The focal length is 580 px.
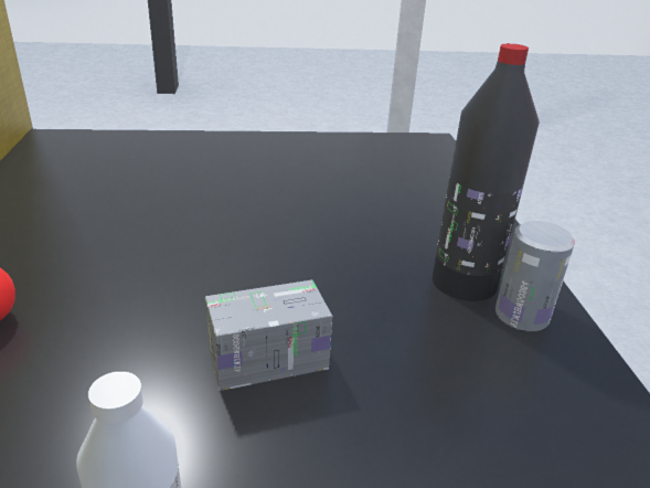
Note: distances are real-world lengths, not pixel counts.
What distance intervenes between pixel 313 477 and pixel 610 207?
2.40 m

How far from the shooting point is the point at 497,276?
751 millimetres

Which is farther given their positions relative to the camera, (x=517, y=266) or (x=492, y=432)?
(x=517, y=266)

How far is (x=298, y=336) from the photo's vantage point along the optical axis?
59.6cm

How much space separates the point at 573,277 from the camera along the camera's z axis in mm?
2045

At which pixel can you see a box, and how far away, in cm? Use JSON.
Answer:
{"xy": [268, 333], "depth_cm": 58.1}

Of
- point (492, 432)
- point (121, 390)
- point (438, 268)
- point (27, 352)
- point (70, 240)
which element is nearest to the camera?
point (121, 390)

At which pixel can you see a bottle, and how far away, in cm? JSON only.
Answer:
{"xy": [127, 453], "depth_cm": 34.9}

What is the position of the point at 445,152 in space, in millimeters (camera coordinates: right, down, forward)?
(246, -186, 1193)

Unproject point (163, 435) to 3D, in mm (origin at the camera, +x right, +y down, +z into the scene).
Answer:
(-104, 124, 373)

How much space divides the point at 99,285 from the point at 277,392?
0.30 metres

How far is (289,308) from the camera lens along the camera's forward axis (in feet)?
1.98

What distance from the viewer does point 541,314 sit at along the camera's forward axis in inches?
27.20

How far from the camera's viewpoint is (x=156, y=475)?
14.16 inches

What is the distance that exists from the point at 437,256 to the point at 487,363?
6.57 inches

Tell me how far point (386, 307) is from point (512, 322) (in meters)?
0.15

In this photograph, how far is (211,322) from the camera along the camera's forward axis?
587mm

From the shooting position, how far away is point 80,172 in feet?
3.38

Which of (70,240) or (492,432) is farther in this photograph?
(70,240)

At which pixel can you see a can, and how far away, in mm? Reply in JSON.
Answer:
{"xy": [533, 275], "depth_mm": 665}
